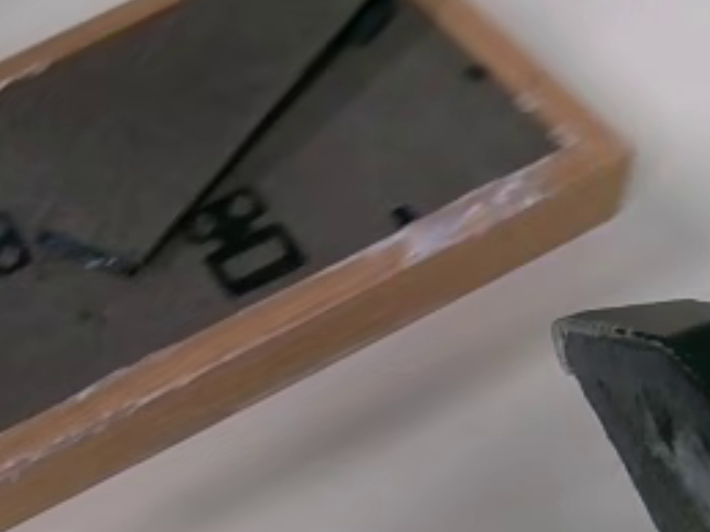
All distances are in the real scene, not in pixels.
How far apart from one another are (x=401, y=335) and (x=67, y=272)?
69mm

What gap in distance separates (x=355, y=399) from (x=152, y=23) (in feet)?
0.350

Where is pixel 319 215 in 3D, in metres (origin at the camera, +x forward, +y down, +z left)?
(0.224, -0.010, 0.008)

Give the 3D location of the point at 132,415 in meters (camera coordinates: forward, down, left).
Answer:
(0.200, 0.028, 0.041)

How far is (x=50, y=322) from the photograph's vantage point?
0.210 meters

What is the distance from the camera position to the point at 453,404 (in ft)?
0.695

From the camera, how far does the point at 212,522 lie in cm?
20.0

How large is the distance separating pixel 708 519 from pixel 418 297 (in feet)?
0.460

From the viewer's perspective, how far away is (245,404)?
214 millimetres

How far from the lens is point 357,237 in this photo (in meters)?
0.220

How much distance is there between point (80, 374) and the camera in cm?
20.3

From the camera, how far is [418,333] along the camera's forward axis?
0.731ft

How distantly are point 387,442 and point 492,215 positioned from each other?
0.161ft

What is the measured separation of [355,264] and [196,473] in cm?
5.1

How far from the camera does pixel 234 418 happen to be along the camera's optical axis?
0.703 feet

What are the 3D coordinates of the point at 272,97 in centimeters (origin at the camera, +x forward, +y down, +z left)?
(24.0, -3.6, 1.8)

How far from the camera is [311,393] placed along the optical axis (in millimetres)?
216

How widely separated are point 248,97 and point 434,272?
5.7 cm
